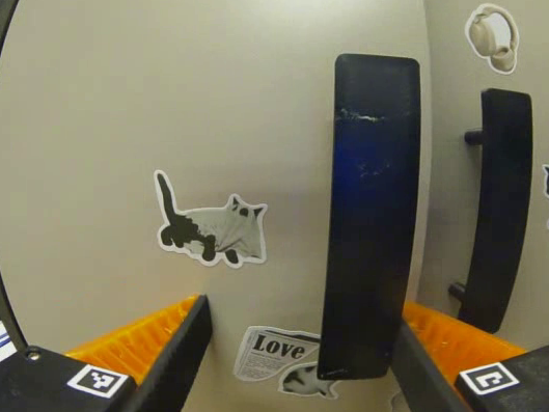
Q: Quick one: depth of pixel <305, 20>?
A: 13.6 centimeters
B: 8.1 centimeters
A: A
Q: How far is pixel <279, 369> away from pixel <305, 20>?
A: 21.0 centimeters
B: 31.9 centimeters
A: A
Q: Can you measure pixel <174, 64> to pixel <144, 144>?
A: 16.2 centimeters
B: 4.7 centimeters
C: 7.1 centimeters
D: 10.8 centimeters
A: B
